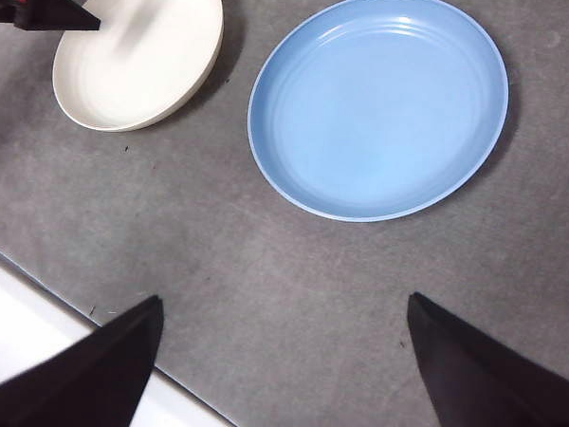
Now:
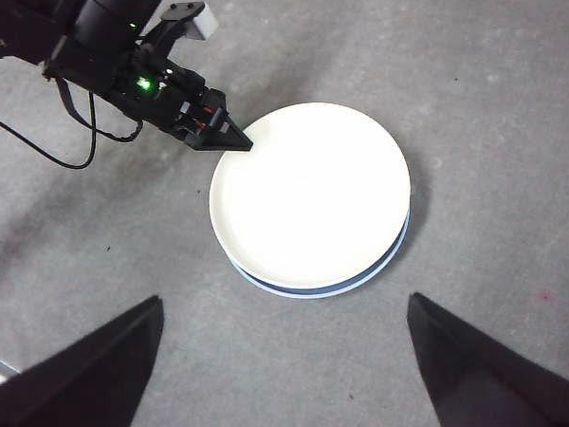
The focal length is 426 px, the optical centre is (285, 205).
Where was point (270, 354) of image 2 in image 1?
[305, 284]
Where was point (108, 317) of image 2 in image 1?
[126, 227]
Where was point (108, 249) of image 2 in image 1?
[126, 149]
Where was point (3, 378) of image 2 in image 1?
[21, 284]
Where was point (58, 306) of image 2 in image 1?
[74, 212]
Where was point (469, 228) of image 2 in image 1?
out of view
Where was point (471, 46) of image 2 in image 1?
out of view
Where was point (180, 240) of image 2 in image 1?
[205, 141]
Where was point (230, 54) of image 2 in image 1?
out of view
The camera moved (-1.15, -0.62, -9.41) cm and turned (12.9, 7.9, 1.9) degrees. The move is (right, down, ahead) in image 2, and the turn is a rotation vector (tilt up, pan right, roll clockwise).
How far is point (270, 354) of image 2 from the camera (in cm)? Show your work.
Same point in image 1: (305, 284)
Lens distortion: small
Corrected for the turn = (305, 284) rotated by (-12.9, -7.9, -1.9) degrees = (250, 390)
Disparity in y = 390 - 354 = 36 px
Pixels from centre = 390 - 205 = 185 px
Depth = (focal length × move down - pixels from centre × move ahead) / disparity = (426 × (-0.62) - 185 × (-9.41)) / 36 = (-264.12 - (-1740.85)) / 36 = 1476.73 / 36 = 41.0 cm
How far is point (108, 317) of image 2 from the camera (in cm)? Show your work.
Same point in image 1: (126, 227)
Lens distortion: small
Corrected for the turn = (126, 227) rotated by (-12.9, -7.9, -1.9) degrees = (49, 338)
Disparity in x = 49 - 108 = -59 px
Pixels from centre = 49 - 285 = -236 px
Depth = (focal length × move right - pixels from centre × move ahead) / disparity = (426 × (-1.15) - (-236) × (-9.41)) / (-59) = (-489.9 - 2220.76) / (-59) = -2710.66 / (-59) = 45.9 cm
